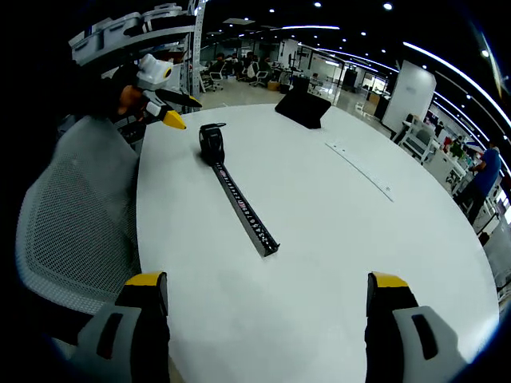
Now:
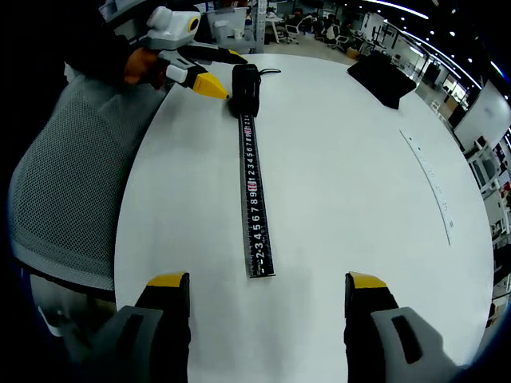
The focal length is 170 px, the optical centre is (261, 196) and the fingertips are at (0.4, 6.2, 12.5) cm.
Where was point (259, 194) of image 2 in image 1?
[249, 208]
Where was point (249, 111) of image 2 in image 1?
[218, 159]
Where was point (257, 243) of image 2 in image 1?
[260, 234]
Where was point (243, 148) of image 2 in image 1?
[225, 184]
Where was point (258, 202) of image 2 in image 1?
[249, 212]
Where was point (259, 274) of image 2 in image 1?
[269, 251]
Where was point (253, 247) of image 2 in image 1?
[258, 236]
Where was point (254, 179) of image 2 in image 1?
[241, 201]
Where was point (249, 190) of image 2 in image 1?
[241, 207]
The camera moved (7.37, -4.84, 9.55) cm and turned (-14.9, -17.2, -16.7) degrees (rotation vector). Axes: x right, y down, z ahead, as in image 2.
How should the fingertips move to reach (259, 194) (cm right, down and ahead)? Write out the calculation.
In image 1: (249, 208)
Lens distortion: small
Corrected for the turn = (249, 208) rotated by (14.9, 17.2, 16.7) degrees = (304, 167)
Shift in x = 304 - 259 = 45 px
Pixels from centre = 304 - 261 = 43 px
Depth = (focal length * move right - pixels from centre * move ahead) / shift = (170 * 7.37 - 43 * 9.55) / 45 = (1252.9 - 410.65) / 45 = 842.25 / 45 = 18.7 cm
Right of the camera = (x - centre x) * depth / focal length = (259 - 261) * 18.7 / 170 = -0.2 cm
Down from the camera = (y - centre y) * depth / focal length = (194 - 196) * 18.7 / 170 = -0.2 cm
Offset = (right, down, depth) - fingertips = (-0.2, -0.2, 18.7) - (0.4, 6.2, 12.5) = (-0.6, -6.4, 6.2) cm
Between the fingers? no
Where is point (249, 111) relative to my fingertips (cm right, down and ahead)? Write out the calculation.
In image 1: (218, 159)
Lens distortion: small
Corrected for the turn = (218, 159) rotated by (14.9, 17.2, 16.7) degrees = (288, 106)
Shift in x = 288 - 249 = 39 px
Pixels from centre = 288 - 261 = 27 px
Depth = (focal length * move right - pixels from centre * move ahead) / shift = (170 * 7.37 - 27 * 9.55) / 39 = (1252.9 - 257.85) / 39 = 995.05 / 39 = 25.5 cm
Right of the camera ≈ -2.0 cm
Down from the camera ≈ -14.1 cm
Offset = (right, down, depth) - fingertips = (-2.0, -14.1, 25.5) - (0.4, 6.2, 12.5) = (-2.4, -20.3, 13.0) cm
Between the fingers? no
